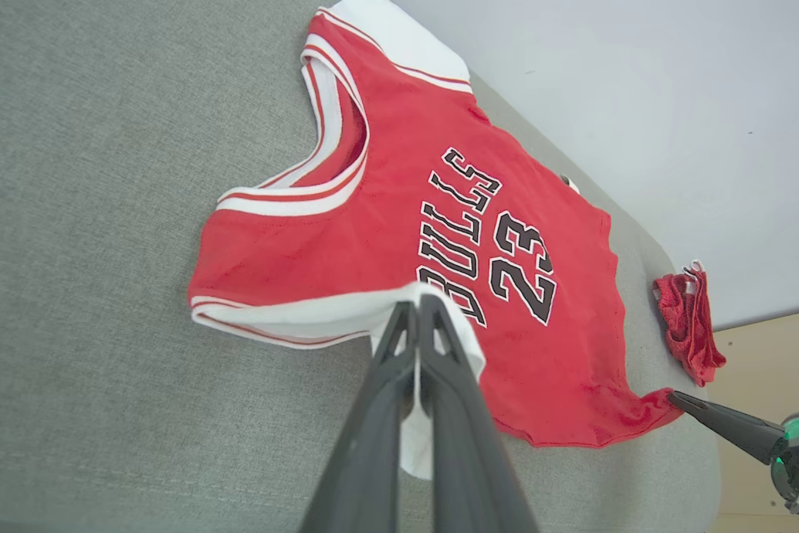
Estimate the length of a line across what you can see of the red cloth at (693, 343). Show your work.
Physical size ≈ 16.2 cm
Edges: (677, 274), (704, 385)
Apparent size = √((704 − 677)² + (385 − 274)²) = 114 px
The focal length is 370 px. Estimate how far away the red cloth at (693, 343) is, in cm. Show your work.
Depth = focal length × physical size ÷ apparent size = 370 × 16.2 ÷ 114 = 52.6 cm
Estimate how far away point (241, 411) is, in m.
0.186
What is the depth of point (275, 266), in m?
0.200
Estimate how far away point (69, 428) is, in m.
0.151
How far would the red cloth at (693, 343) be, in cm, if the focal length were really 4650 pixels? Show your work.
Depth = focal length × physical size ÷ apparent size = 4650 × 16.2 ÷ 114 = 660.8 cm
